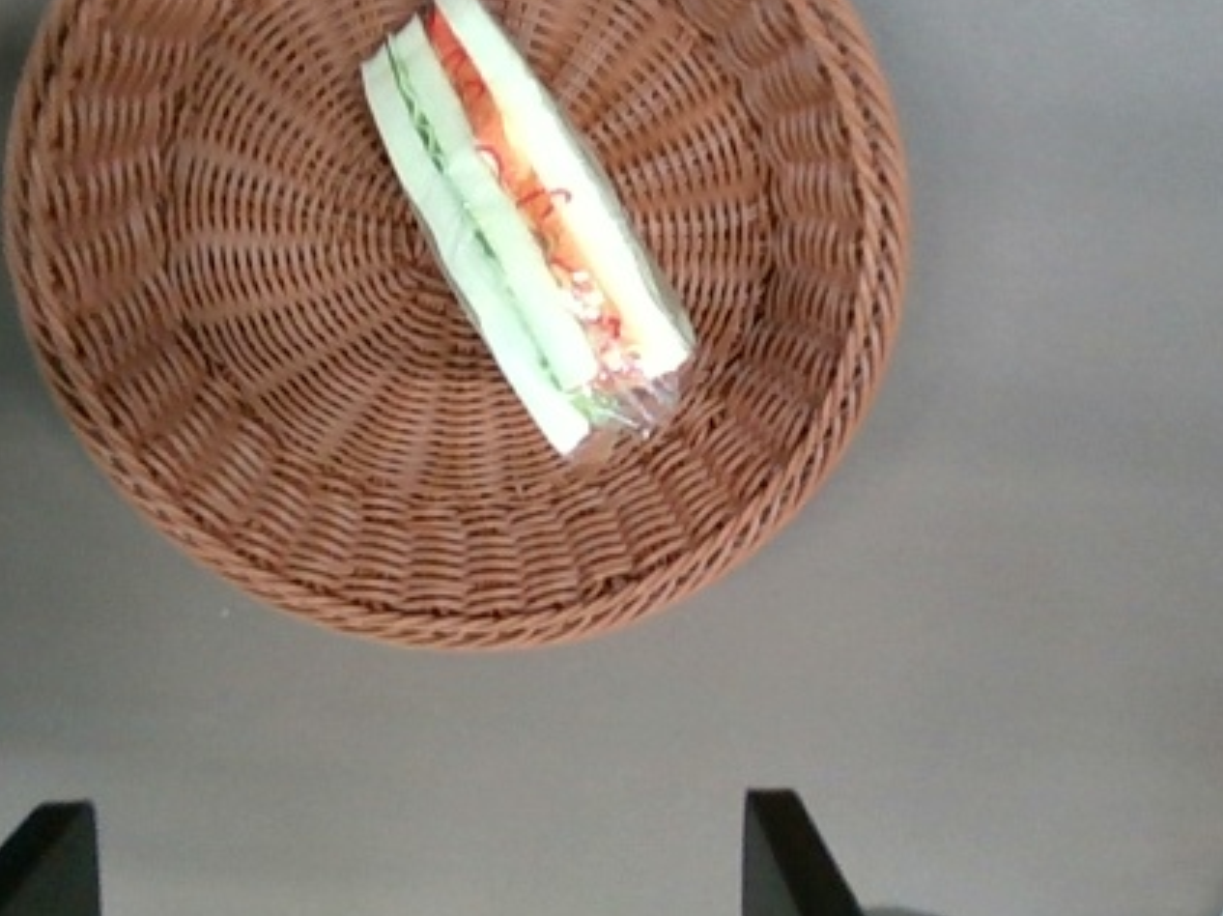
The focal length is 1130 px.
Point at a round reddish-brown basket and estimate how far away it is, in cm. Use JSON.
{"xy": [256, 343], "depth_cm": 41.6}
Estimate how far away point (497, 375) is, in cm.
42.3
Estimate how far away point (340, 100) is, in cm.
38.1
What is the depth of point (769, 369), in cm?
41.2
